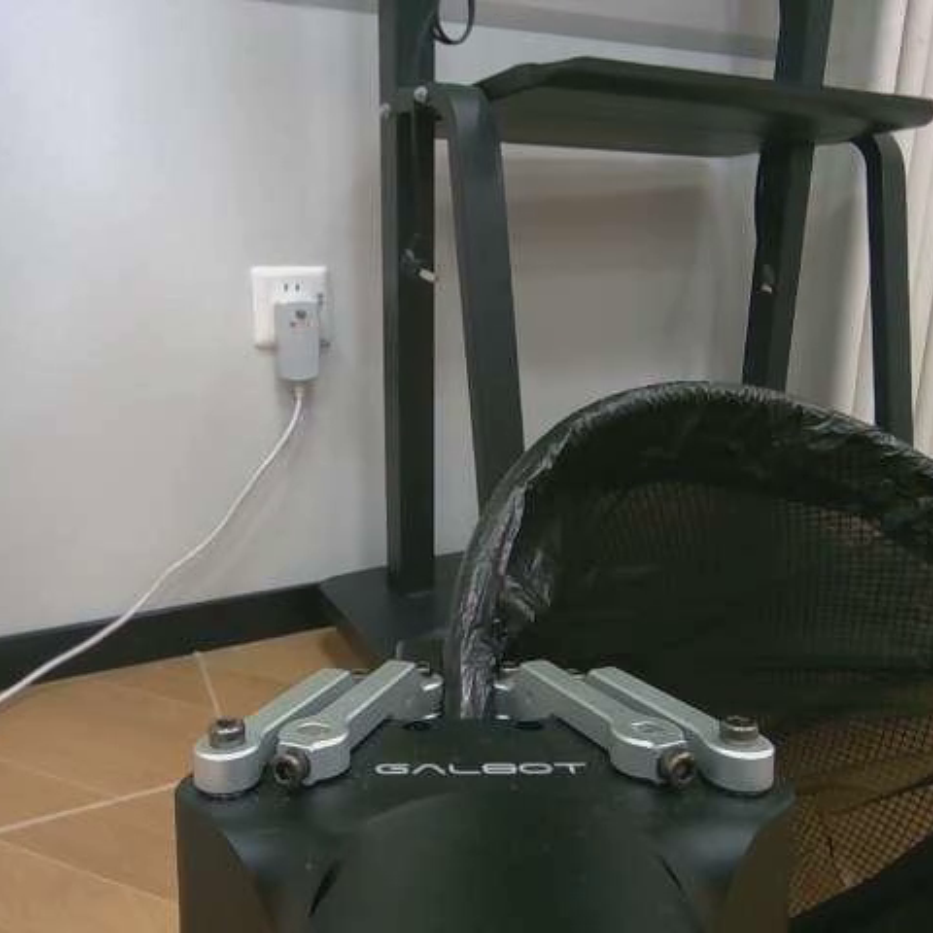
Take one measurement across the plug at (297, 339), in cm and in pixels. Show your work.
True size ≈ 8.6 cm
Opposite edges: (295, 299), (300, 381)
Size in the image = sqrt((300 - 295)^2 + (381 - 299)^2) = 82 px
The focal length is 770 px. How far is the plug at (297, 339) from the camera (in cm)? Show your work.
Distance from the camera = focal length * true size / size in the image = 770 * 8.6 / 82 = 80.8 cm
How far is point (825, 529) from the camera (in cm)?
26.5
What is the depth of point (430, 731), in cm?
15.3
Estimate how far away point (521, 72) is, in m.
0.577
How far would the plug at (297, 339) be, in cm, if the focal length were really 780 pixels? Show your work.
Distance from the camera = focal length * true size / size in the image = 780 * 8.6 / 82 = 81.8 cm
